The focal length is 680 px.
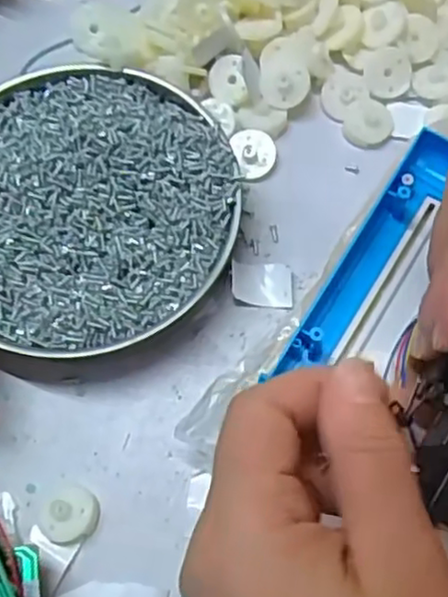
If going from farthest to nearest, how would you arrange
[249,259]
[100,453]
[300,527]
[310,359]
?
1. [249,259]
2. [100,453]
3. [310,359]
4. [300,527]

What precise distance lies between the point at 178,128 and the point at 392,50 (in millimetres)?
114

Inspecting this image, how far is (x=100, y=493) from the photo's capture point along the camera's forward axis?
0.271 meters

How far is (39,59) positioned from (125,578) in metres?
0.254

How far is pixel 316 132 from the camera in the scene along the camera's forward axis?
33.2 centimetres

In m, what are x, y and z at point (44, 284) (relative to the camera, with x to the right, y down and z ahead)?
(-0.072, -0.005, 0.288)

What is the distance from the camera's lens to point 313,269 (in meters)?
0.302

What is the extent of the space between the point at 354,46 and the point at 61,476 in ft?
0.791

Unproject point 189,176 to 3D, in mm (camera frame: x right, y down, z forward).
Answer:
(-14, -51, 295)

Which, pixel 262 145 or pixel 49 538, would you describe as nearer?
pixel 49 538

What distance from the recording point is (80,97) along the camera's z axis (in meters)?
0.321

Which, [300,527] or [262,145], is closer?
[300,527]

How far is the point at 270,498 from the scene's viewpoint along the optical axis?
0.161 meters

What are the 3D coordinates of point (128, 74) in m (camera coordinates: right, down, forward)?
(-0.042, -0.099, 0.323)

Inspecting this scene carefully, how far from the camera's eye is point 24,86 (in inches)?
12.89

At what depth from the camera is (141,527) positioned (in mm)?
264

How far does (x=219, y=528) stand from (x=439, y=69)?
263 mm

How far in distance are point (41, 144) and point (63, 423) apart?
119mm

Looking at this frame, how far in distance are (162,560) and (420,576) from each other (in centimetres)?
13.3

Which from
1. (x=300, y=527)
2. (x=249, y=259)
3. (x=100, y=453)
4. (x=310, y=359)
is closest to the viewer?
(x=300, y=527)

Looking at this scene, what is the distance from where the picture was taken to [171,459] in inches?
10.81

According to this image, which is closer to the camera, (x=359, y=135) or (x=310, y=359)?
(x=310, y=359)

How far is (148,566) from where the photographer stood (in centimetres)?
25.6
